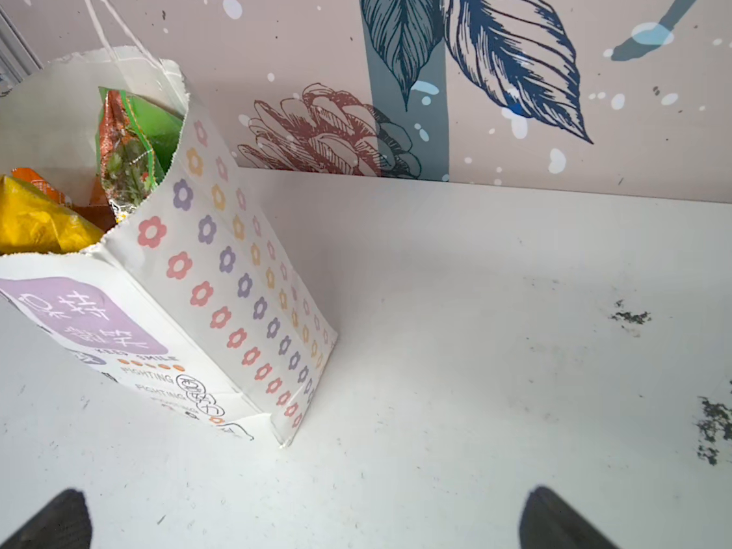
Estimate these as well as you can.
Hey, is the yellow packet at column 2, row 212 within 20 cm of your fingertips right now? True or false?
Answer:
false
